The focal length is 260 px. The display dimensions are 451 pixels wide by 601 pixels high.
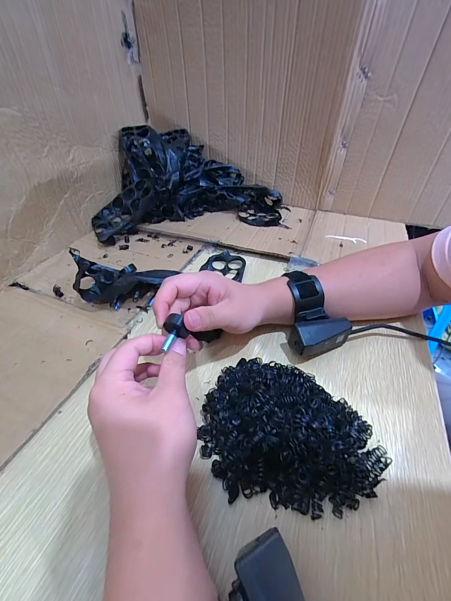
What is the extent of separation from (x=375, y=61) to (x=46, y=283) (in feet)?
2.032

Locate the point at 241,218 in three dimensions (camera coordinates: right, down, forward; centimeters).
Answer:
(3.5, -17.5, 55.4)

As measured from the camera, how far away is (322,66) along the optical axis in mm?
420

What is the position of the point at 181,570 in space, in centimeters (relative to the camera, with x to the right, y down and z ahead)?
(-2.3, 13.9, 13.5)

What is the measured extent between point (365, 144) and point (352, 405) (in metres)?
0.470

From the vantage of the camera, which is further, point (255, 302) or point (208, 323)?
point (255, 302)

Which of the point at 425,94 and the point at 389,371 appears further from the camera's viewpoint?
the point at 425,94

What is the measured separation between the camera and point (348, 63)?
0.405 metres

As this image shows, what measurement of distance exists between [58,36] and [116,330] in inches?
17.85

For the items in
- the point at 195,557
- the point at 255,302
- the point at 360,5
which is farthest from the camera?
the point at 360,5

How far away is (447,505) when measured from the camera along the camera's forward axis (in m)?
0.198

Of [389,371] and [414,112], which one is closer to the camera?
[389,371]

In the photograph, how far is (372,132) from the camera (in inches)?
18.42

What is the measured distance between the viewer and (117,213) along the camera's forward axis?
51.8 centimetres

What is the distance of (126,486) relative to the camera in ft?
0.504

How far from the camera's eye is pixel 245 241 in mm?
482

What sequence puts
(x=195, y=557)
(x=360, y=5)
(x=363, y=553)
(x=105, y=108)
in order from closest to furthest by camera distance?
(x=195, y=557) → (x=363, y=553) → (x=360, y=5) → (x=105, y=108)

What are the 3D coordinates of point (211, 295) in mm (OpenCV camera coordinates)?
(-14, -5, 261)

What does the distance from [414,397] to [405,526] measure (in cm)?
11.8

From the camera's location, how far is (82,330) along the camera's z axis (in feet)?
1.100

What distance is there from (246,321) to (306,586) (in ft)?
0.635

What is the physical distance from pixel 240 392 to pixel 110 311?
0.219m

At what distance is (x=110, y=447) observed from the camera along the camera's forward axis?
0.550 ft
